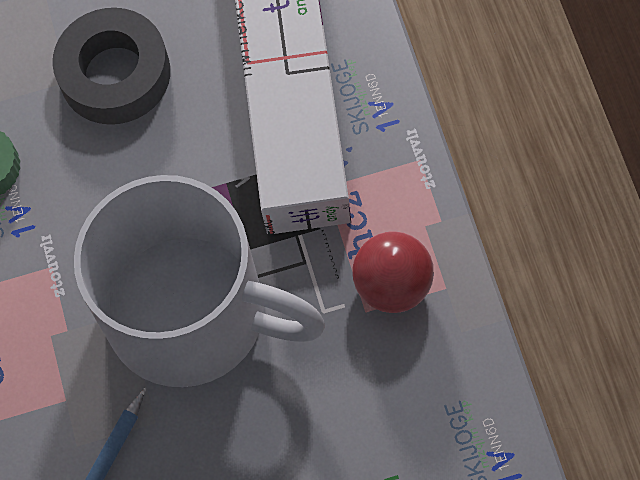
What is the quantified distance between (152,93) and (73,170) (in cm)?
5.8

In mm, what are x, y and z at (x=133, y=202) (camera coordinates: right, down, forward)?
(-89, -18, 763)

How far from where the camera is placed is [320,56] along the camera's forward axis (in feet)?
2.681

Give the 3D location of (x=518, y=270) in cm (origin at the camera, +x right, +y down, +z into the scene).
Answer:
(21.7, 3.3, 175.8)

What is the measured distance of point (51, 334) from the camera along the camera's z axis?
0.806 m

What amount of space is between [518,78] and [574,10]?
0.325 feet

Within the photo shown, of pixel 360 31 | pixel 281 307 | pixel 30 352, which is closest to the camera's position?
pixel 281 307

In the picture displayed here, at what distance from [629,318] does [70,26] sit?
1015 millimetres

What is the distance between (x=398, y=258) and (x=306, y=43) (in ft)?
0.425

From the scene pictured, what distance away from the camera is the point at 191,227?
802mm

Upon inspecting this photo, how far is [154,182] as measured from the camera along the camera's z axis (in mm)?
750

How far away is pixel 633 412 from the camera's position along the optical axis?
1691mm

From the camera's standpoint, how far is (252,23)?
82.7 centimetres

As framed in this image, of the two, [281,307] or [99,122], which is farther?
[99,122]

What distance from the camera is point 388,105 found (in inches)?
33.13

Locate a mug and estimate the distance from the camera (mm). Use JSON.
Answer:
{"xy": [176, 280], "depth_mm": 808}

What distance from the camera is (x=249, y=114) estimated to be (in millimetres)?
808

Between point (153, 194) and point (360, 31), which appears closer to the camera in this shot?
point (153, 194)
